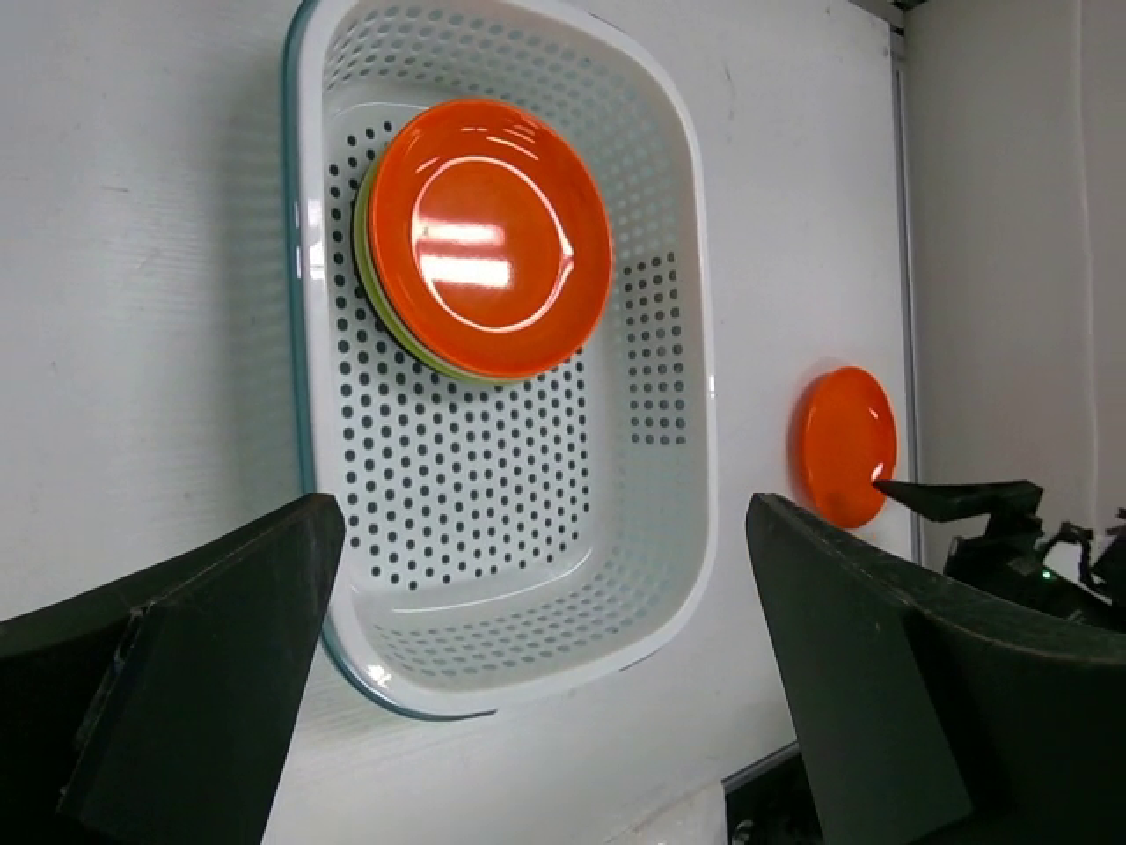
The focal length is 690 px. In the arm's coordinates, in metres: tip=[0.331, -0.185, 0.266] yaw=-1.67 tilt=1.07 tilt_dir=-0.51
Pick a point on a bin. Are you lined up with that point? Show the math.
Bin: pixel (678, 581)
Where the gripper would land, going straight down: (271, 485)
Gap right in the picture: about 0.219 m
Gap up in the picture: about -0.062 m
Picture right, in the arm's axes = (cos(yaw), sin(yaw)) = (cos(-1.67), sin(-1.67)) = (-0.099, -0.995)
Picture up, in the arm's axes = (-sin(yaw), cos(yaw)) = (0.995, -0.099)
Move = gap right * picture right + gap up * picture up = 0.219 * (-0.099, -0.995) + (-0.062) * (0.995, -0.099) = (-0.083, -0.212) m
New position = tip + move = (0.331, -0.185) + (-0.083, -0.212) = (0.248, -0.397) m
Length of the move = sqrt((-0.083)^2 + (-0.212)^2) = 0.228 m
Lined up (within 0.02 m)? 0.228 >= 0.02, so no
